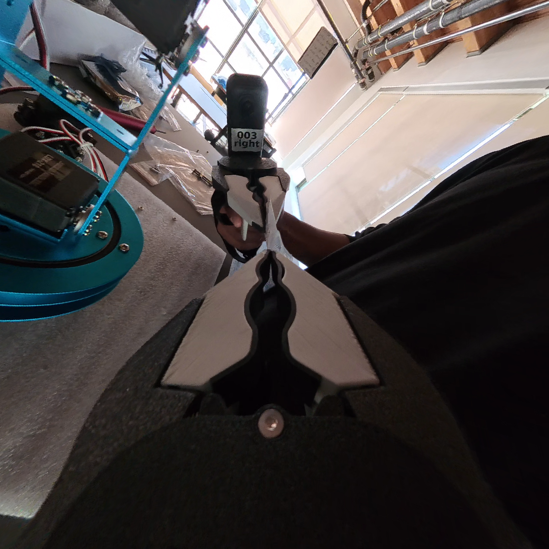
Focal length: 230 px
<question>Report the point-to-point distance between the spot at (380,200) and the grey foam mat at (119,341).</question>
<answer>About 277.2 cm.</answer>
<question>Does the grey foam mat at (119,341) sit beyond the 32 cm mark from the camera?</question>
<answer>No.</answer>
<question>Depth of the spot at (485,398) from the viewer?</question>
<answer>About 15.9 cm.</answer>
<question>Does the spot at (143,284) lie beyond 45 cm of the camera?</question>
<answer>No.</answer>
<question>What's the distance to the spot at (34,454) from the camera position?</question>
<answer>About 12.9 cm.</answer>
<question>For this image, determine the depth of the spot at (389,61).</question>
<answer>About 462.1 cm.</answer>
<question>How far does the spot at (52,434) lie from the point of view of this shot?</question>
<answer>About 13.8 cm.</answer>
